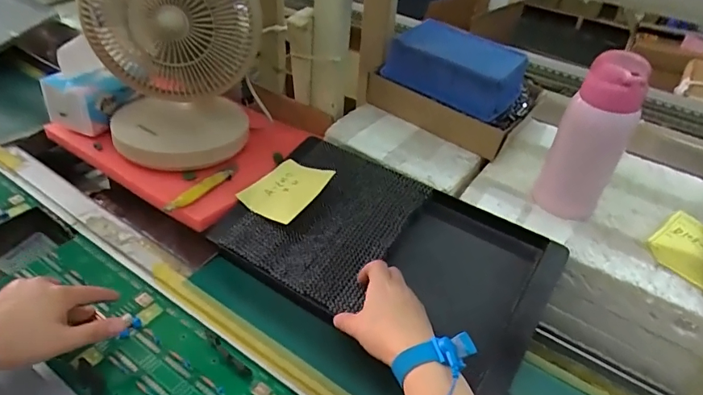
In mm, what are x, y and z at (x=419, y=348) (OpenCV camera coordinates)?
(56, 125, 384)

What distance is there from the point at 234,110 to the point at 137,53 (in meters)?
0.15

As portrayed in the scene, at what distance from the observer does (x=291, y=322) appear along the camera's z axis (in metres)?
0.51

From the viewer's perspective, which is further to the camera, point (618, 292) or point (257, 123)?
point (257, 123)

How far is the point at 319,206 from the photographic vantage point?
566 millimetres

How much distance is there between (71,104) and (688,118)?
119.0 centimetres

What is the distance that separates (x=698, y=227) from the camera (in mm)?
582

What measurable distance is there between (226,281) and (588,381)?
40.8 centimetres

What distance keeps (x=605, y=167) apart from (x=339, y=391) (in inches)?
16.42

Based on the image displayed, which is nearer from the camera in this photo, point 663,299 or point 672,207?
point 663,299

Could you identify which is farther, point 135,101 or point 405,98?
point 405,98

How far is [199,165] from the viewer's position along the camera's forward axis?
2.066 feet

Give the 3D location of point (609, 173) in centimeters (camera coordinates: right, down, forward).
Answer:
(32.2, -3.0, 58.1)

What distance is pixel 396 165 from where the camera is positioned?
0.64 m

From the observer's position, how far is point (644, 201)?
2.101 feet

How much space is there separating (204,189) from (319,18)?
0.28 meters

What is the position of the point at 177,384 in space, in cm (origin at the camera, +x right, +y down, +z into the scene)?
(-16.9, 18.2, 45.2)

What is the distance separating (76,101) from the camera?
0.63 meters

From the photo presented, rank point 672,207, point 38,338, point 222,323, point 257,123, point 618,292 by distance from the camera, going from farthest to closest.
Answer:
point 257,123, point 672,207, point 618,292, point 222,323, point 38,338

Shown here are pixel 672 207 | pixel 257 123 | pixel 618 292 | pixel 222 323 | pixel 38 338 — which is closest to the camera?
pixel 38 338

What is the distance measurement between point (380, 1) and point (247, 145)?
30.9cm

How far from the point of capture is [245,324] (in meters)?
0.49

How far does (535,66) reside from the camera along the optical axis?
109.2 centimetres
